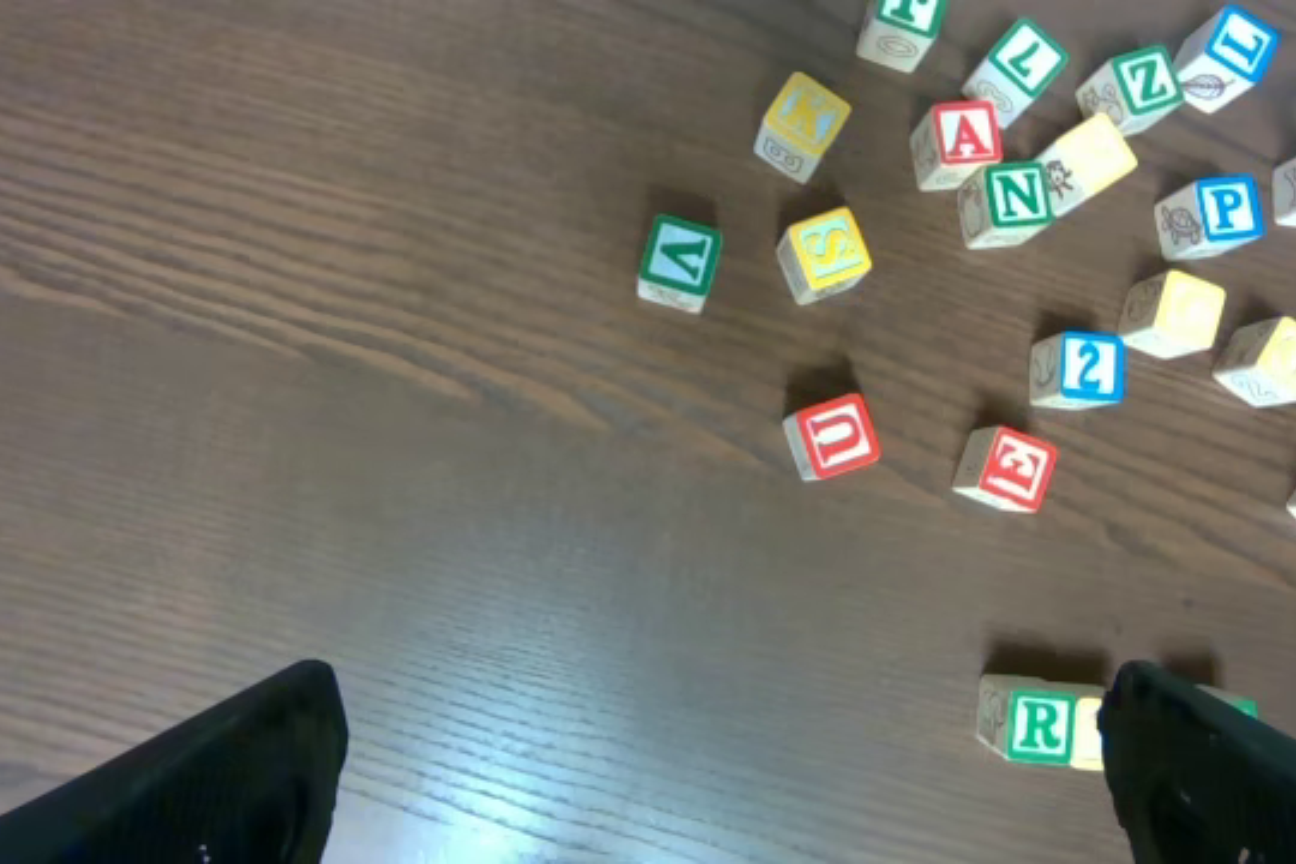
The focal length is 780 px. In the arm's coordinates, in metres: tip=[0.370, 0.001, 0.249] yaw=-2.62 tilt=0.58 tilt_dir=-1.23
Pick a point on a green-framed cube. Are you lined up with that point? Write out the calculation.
Green-framed cube: at (680, 260)
Where the gripper would land: (644, 571)
Error right in the image ~ 0.011 m
Error up in the image ~ 0.132 m
Image right, in the arm's axes = (cos(yaw), sin(yaw)) = (cos(-2.62), sin(-2.62)) = (-0.867, -0.498)
Image up, in the arm's axes = (-sin(yaw), cos(yaw)) = (0.498, -0.867)
Move = error right * image right + error up * image up = 0.011 * (-0.867, -0.498) + 0.132 * (0.498, -0.867) = (0.056, -0.120) m
Goal = tip + move = (0.370, 0.001) + (0.056, -0.120) = (0.426, -0.119) m
Length of the move = sqrt(0.056**2 + (-0.120)**2) = 0.132 m
Lined up (within 0.02 m)? 0.132 >= 0.02, so no
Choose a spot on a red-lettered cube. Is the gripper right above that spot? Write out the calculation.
Red-lettered cube: at (831, 433)
Where the gripper would land: (644, 571)
Error right in the image ~ 0.077 m
Error up in the image ~ 0.061 m
Image right, in the arm's axes = (cos(yaw), sin(yaw)) = (cos(-2.62), sin(-2.62)) = (-0.867, -0.498)
Image up, in the arm's axes = (-sin(yaw), cos(yaw)) = (0.498, -0.867)
Move = error right * image right + error up * image up = 0.077 * (-0.867, -0.498) + 0.061 * (0.498, -0.867) = (-0.036, -0.091) m
Goal = tip + move = (0.370, 0.001) + (-0.036, -0.091) = (0.334, -0.090) m
Length of the move = sqrt((-0.036)**2 + (-0.091)**2) = 0.098 m
Lined up (within 0.02 m)? 0.098 >= 0.02, so no
